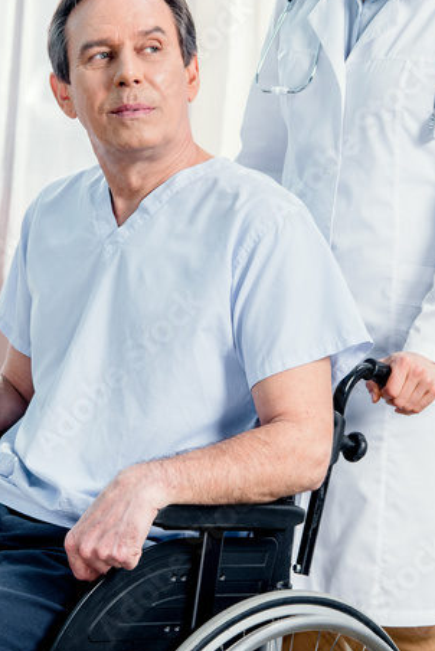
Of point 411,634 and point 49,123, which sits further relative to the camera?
point 49,123

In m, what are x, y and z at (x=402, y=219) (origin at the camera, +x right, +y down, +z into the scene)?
(0.25, -0.14, 1.93)

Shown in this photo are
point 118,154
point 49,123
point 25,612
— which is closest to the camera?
point 25,612

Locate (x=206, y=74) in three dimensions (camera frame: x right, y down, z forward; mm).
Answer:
(-34, -794, 4541)

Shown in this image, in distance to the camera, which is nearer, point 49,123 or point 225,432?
point 225,432

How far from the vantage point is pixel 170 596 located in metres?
1.52

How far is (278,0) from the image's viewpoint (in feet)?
6.97

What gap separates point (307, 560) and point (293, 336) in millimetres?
321

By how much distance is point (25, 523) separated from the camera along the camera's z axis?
5.52ft

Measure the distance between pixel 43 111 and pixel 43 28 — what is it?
0.87 ft

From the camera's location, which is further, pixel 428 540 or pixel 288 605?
pixel 428 540

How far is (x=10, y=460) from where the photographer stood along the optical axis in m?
1.75

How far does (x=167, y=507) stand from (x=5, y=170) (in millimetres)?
3064

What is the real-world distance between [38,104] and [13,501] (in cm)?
287

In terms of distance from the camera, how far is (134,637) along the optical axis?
1498mm

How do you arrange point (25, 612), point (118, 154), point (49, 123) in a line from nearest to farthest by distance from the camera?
point (25, 612)
point (118, 154)
point (49, 123)

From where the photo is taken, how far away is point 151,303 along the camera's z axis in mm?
1709

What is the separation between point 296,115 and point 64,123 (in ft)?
8.28

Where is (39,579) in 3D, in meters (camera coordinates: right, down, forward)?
(-0.19, 0.28, 1.55)

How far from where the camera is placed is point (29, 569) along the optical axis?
1.57m

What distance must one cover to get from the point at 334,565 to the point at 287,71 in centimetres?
69

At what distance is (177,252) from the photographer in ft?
5.63

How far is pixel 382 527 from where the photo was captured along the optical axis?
75.4 inches
